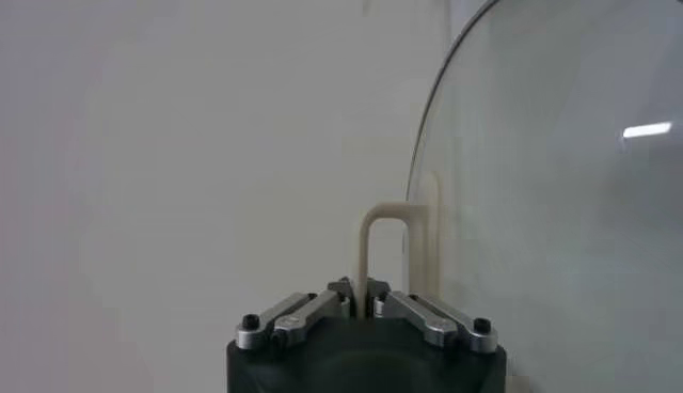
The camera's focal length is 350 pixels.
**Question:** For this image, determine the depth of pixel (x=51, y=286). Report lengths in inches.
**Answer:** Close to 22.1 in.

**Question:** Based on this photo, what's the distance between pixel (x=61, y=317) and pixel (x=159, y=47) (inches)?
**Answer:** 18.3 in

**Question:** Could you tell me how far apart pixel (x=51, y=286) and pixel (x=113, y=340) really are (inches)?
**Answer:** Just about 5.2 in.

**Question:** Does pixel (x=61, y=317) fall at a range of less than 40 in from the camera? Reply YES or NO.
**Answer:** YES

**Question:** What's the length of the vector from pixel (x=410, y=141) to pixel (x=170, y=308) (inches)?
**Answer:** My estimate is 19.1 in.

**Question:** Work out how far pixel (x=170, y=308) is from the camera's viewpoint. Report lengths in inches.
**Answer:** Estimated at 22.6 in.

